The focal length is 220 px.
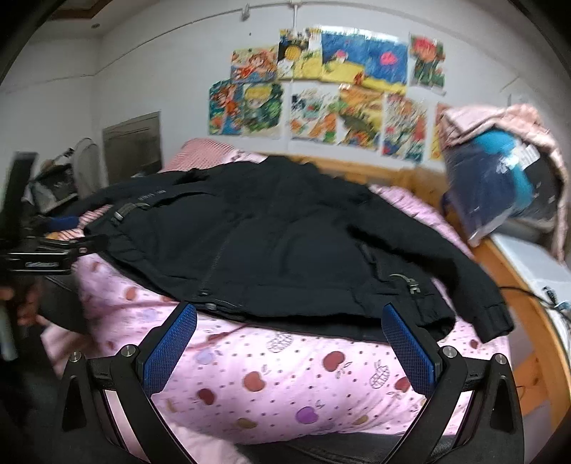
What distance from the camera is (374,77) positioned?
2.838 ft

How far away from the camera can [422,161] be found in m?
1.00

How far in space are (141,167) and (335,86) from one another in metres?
1.64

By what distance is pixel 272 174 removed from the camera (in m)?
0.55

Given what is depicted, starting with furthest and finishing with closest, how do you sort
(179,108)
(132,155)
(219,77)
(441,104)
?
1. (132,155)
2. (179,108)
3. (219,77)
4. (441,104)

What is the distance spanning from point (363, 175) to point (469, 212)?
745 mm

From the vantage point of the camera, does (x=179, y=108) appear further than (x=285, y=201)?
Yes

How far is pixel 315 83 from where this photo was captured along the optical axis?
38.19 inches

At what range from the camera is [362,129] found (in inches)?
40.35

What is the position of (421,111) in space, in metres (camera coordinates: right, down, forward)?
(0.723, -0.700, 0.873)

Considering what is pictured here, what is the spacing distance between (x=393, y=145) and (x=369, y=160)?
16.7cm

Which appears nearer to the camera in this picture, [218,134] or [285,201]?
[285,201]

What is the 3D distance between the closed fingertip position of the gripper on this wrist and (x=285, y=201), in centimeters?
35.5

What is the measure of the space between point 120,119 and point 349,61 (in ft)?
6.41

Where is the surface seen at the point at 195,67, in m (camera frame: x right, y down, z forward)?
(-0.631, -1.174, 1.049)

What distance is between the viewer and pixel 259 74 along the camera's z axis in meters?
1.01

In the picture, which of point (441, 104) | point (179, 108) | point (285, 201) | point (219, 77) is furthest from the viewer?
point (179, 108)

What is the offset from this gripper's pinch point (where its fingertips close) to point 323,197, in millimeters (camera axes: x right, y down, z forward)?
(81, -136, 371)

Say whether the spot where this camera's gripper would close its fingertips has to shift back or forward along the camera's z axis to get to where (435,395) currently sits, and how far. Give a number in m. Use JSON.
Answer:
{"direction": "back", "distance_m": 0.088}

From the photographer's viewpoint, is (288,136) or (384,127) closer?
(384,127)

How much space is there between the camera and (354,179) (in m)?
1.10

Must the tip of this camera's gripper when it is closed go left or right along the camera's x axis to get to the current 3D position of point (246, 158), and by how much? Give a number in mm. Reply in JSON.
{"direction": "left", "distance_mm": 144}

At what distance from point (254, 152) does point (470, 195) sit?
1.15m

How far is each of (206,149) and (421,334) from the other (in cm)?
76.7

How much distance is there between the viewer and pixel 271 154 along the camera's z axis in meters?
1.22

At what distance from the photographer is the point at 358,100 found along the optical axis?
955mm

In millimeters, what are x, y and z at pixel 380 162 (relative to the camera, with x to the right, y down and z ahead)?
(507, -427, 1077)
